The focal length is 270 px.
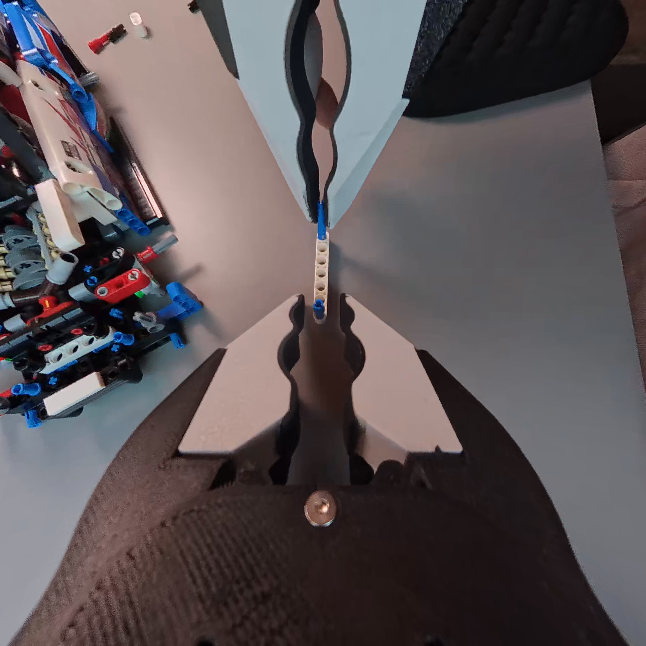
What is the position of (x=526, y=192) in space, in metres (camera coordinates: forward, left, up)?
(0.171, -0.128, 0.082)

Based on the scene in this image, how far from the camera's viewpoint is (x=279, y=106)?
0.330ft

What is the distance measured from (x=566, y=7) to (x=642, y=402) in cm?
25.7

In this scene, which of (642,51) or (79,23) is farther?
(642,51)

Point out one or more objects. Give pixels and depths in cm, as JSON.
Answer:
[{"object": "grey table", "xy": [472, 279], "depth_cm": 15.7}, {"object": "partly built lego car", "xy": [70, 244], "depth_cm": 11.9}, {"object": "blue pin", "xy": [321, 213], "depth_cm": 14.0}, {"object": "black chair seat", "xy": [524, 52], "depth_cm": 17.5}]

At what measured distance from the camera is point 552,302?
15.2 centimetres

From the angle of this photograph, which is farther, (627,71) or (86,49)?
(627,71)

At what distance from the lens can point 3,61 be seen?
0.470 ft

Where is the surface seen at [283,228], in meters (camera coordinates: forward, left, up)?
(0.171, 0.025, 0.060)

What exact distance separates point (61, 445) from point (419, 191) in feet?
0.818

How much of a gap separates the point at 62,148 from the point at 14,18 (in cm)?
10.9

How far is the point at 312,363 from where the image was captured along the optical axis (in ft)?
0.485

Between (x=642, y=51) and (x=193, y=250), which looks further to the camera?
(x=642, y=51)

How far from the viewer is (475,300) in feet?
0.505

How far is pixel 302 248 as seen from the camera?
167 millimetres

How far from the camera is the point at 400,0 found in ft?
0.244

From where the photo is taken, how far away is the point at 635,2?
1206mm

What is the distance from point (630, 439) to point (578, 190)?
145 mm
